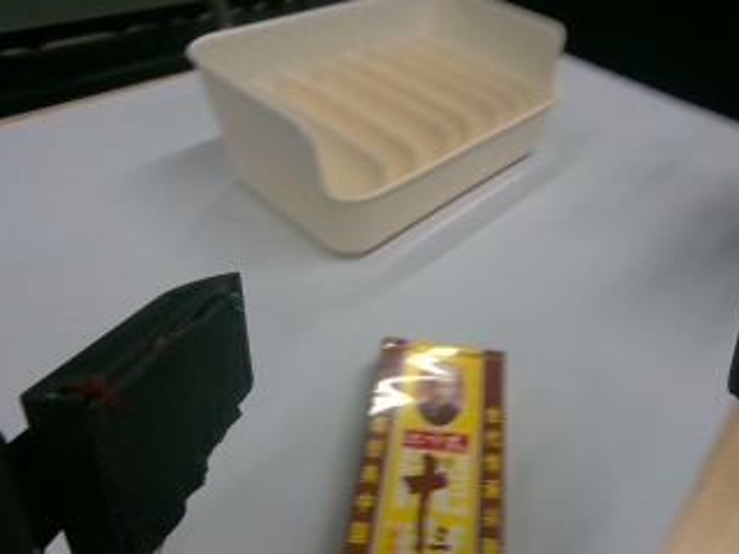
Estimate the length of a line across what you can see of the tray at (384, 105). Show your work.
Real size ≈ 24.4 cm
Edges: (230, 156), (554, 82)
Size in the image = √((554 - 230)² + (156 - 82)²) = 332 px
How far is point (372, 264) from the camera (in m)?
0.31
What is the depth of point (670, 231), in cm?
36.2
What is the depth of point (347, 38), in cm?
37.0
